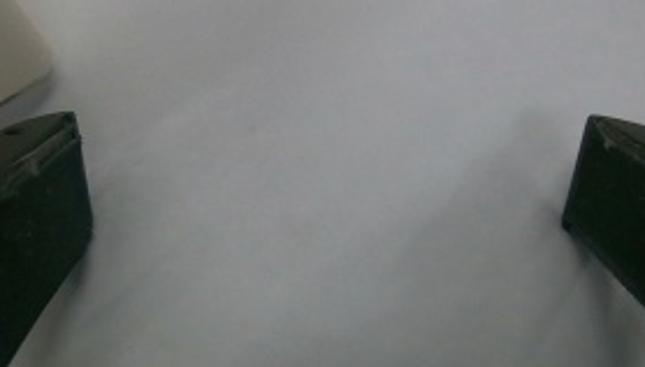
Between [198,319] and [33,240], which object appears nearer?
[33,240]

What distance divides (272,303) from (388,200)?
30mm

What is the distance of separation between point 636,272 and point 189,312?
7.2 cm

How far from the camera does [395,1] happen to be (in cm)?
11.7

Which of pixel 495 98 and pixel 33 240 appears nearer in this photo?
pixel 33 240

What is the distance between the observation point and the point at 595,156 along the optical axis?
83 mm

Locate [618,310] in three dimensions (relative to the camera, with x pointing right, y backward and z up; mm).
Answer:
(55, -98, -23)

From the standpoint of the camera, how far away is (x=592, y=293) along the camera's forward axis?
0.099 meters

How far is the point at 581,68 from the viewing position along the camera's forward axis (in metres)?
0.114

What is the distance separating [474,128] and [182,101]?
62 millimetres

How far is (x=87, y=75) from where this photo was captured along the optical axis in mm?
104

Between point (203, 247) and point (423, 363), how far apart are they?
45 millimetres

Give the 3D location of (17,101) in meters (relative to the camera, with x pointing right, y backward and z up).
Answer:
(-0.064, -0.101, 0.017)

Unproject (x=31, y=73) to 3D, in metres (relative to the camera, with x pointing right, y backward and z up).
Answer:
(-0.062, -0.103, 0.024)

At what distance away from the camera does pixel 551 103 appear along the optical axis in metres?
0.111

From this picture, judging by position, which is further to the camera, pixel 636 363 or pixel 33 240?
pixel 636 363

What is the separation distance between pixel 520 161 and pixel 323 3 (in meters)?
0.056

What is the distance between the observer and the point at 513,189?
4.09 inches

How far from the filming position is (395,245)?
0.322 feet

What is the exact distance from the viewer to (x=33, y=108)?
0.102m

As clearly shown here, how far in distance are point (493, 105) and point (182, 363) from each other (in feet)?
0.264
